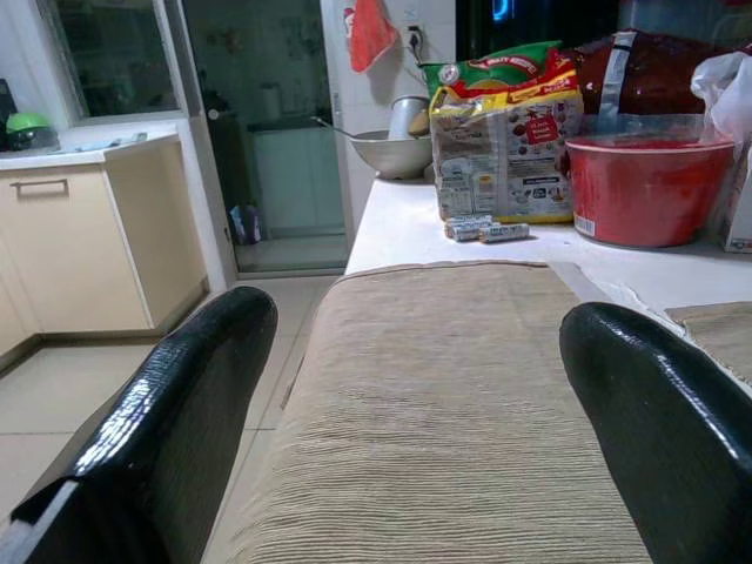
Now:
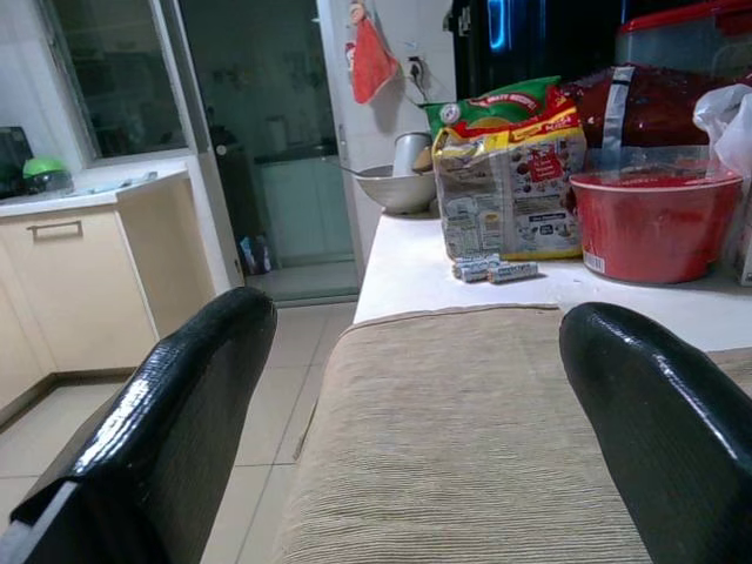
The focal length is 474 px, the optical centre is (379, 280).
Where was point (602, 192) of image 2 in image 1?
[596, 153]
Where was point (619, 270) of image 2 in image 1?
[609, 234]
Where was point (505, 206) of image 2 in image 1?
[500, 168]
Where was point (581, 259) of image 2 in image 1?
[571, 223]
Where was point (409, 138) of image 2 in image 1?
[406, 101]
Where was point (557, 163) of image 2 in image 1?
[554, 126]
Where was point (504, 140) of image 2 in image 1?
[502, 101]
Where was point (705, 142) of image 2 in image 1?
[701, 110]
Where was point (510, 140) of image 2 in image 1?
[508, 101]
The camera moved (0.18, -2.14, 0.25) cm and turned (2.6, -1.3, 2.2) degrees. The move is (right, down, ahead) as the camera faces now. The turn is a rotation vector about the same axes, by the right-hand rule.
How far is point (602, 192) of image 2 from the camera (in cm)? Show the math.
Same point in image 1: (596, 153)
Lens distortion: small
With the camera's turn undone = (596, 153) rotated by (-2.6, 1.3, -2.2) degrees = (602, 166)
Parallax in y = 166 − 192 = -26 px
Pixels from centre = 166 − 280 = -114 px
Depth = (focal length × move down − pixels from centre × move ahead) / parallax = (474 × (-2.14) − (-114) × 0.25) / (-26) = (-1014.36 − (-28.5)) / (-26) = -985.86 / (-26) = 37.9 cm
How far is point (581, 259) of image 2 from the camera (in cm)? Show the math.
Same point in image 1: (571, 223)
Lens distortion: small
With the camera's turn undone = (571, 223) rotated by (-2.6, 1.3, -2.2) degrees = (581, 237)
Parallax in y = 237 − 259 = -22 px
Pixels from centre = 237 − 280 = -43 px
Depth = (focal length × move down − pixels from centre × move ahead) / parallax = (474 × (-2.14) − (-43) × 0.25) / (-22) = (-1014.36 − (-10.75)) / (-22) = -1003.61 / (-22) = 45.6 cm
